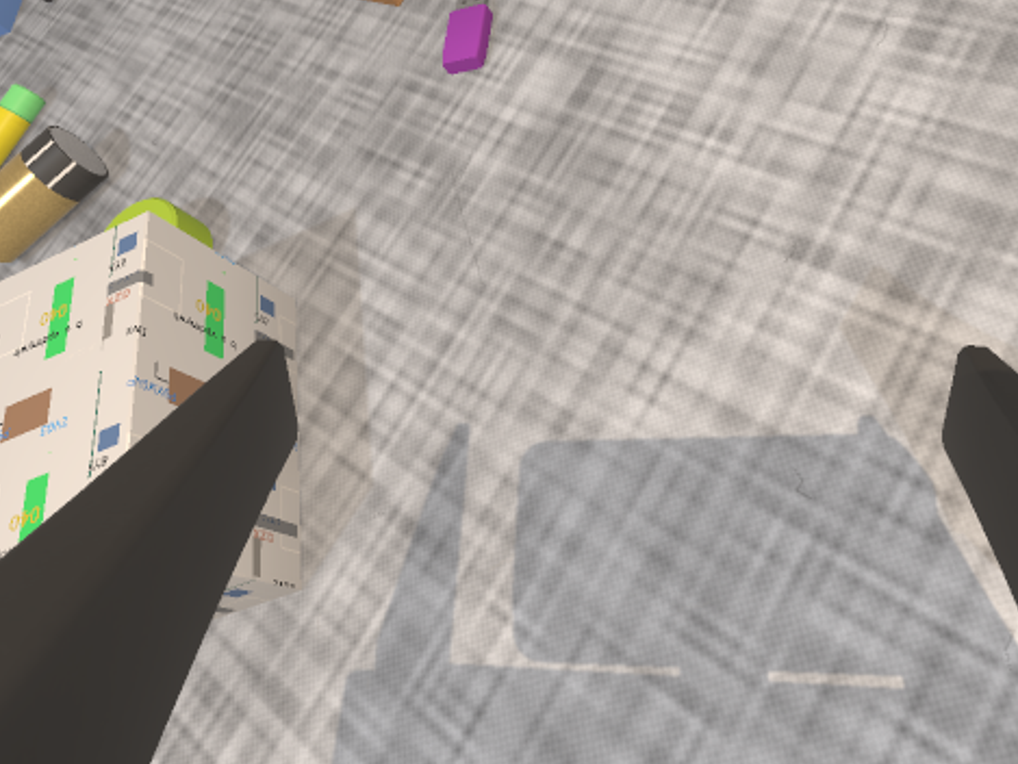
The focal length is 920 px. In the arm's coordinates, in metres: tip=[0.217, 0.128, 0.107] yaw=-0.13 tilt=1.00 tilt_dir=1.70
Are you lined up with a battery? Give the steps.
Battery: pixel (29, 196)
Where the gripper would land if it went straight down: (813, 557)
Offset right in the image ≈ -0.335 m
Offset up in the image ≈ 0.174 m
Image right, in the arm's axes = (cos(yaw), sin(yaw)) = (cos(-0.13), sin(-0.13)) = (0.992, -0.130)
Image up, in the arm's axes = (-sin(yaw), cos(yaw)) = (0.130, 0.992)
Move = offset right × image right + offset up × image up = -0.335 × (0.992, -0.130) + 0.174 × (0.130, 0.992) = (-0.310, 0.216) m
Target = tip + move = (0.217, 0.128) + (-0.310, 0.216) = (-0.093, 0.344) m
Distance to move = √((-0.310)² + 0.216²) = 0.378 m
Lined up (within 0.02 m)? 0.378 ≥ 0.02, so no
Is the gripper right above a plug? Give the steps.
Plug: pixel (467, 33)
Where the gripper would land if it went straight down: (813, 557)
Offset right in the image ≈ -0.120 m
Offset up in the image ≈ 0.212 m
Image right, in the arm's axes = (cos(yaw), sin(yaw)) = (cos(-0.13), sin(-0.13)) = (0.992, -0.130)
Image up, in the arm's axes = (-sin(yaw), cos(yaw)) = (0.130, 0.992)
Move = offset right × image right + offset up × image up = -0.120 × (0.992, -0.130) + 0.212 × (0.130, 0.992) = (-0.091, 0.226) m
Target = tip + move = (0.217, 0.128) + (-0.091, 0.226) = (0.126, 0.354) m
Distance to move = √((-0.091)² + 0.226²) = 0.244 m
Lined up (within 0.02 m)? 0.244 ≥ 0.02, so no
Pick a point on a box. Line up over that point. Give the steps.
Box: pixel (83, 396)
Where the gripper would land if it went straight down: (813, 557)
Offset right in the image ≈ -0.195 m
Offset up in the image ≈ 0.045 m
Image right, in the arm's axes = (cos(yaw), sin(yaw)) = (cos(-0.13), sin(-0.13)) = (0.992, -0.130)
Image up, in the arm's axes = (-sin(yaw), cos(yaw)) = (0.130, 0.992)
Move = offset right × image right + offset up × image up = -0.195 × (0.992, -0.130) + 0.045 × (0.130, 0.992) = (-0.188, 0.070) m
Target = tip + move = (0.217, 0.128) + (-0.188, 0.070) = (0.029, 0.198) m
Distance to move = √((-0.188)² + 0.070²) = 0.201 m
Lined up before moving (within 0.02 m)? 0.201 ≥ 0.02, so no
